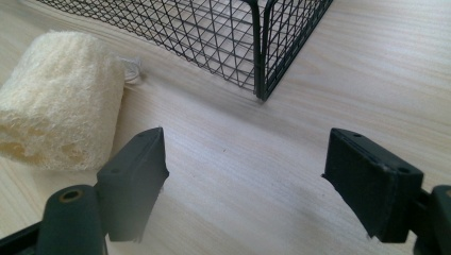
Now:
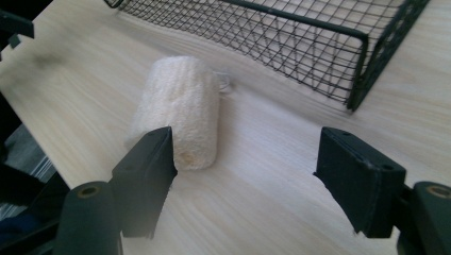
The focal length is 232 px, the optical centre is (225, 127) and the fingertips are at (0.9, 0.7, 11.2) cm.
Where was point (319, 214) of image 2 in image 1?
[225, 211]
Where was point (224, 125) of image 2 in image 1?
[127, 118]
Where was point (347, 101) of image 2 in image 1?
[255, 89]
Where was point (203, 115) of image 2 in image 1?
[94, 100]
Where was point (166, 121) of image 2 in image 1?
[35, 100]
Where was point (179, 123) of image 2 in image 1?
[54, 104]
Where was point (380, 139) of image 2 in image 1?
[288, 127]
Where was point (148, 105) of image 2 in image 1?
[14, 82]
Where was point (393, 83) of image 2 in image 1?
[300, 74]
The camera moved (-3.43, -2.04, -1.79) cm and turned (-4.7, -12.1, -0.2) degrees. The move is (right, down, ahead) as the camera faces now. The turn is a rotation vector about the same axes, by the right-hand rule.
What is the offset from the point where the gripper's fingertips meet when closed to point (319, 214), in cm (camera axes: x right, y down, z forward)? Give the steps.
Match in image 1: (225, 211)
Lens distortion: small
With the camera's turn undone = (225, 211) rotated by (4.7, 12.1, 0.2) degrees = (274, 192)
Disparity in x = 274 − 319 = -45 px
Pixels from centre = 274 − 225 = 49 px
Depth = (focal length × move right − pixels from centre × move ahead) / disparity = (232 × (-3.43) − 49 × (-1.79)) / (-45) = (-795.76 − (-87.71)) / (-45) = -708.05 / (-45) = 15.7 cm
Right of the camera = (x − centre x) × depth / focal length = (319 − 225) × 15.7 / 232 = 6.4 cm
Down from the camera = (y − centre y) × depth / focal length = (214 − 127) × 15.7 / 232 = 5.9 cm
From the fingertips = (right, down, depth) − fingertips = (6.4, 5.9, 15.7) − (0.9, 0.7, 11.2) = (5.5, 5.2, 4.5) cm
Between the fingers? no
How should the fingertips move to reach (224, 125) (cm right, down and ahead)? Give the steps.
Match in image 1: (127, 118)
Lens distortion: small
With the camera's turn undone = (127, 118) rotated by (4.7, 12.1, 0.2) degrees = (180, 100)
Disparity in x = 180 − 224 = -44 px
Pixels from centre = 180 − 225 = -45 px
Depth = (focal length × move right − pixels from centre × move ahead) / disparity = (232 × (-3.43) − (-45) × (-1.79)) / (-44) = (-795.76 − 80.55) / (-44) = -876.31 / (-44) = 19.9 cm
Right of the camera = (x − centre x) × depth / focal length = (224 − 225) × 19.9 / 232 = -0.1 cm
Down from the camera = (y − centre y) × depth / focal length = (125 − 127) × 19.9 / 232 = -0.2 cm
From the fingertips = (right, down, depth) − fingertips = (-0.1, -0.2, 19.9) − (0.9, 0.7, 11.2) = (-1.0, -0.9, 8.7) cm
Between the fingers? no
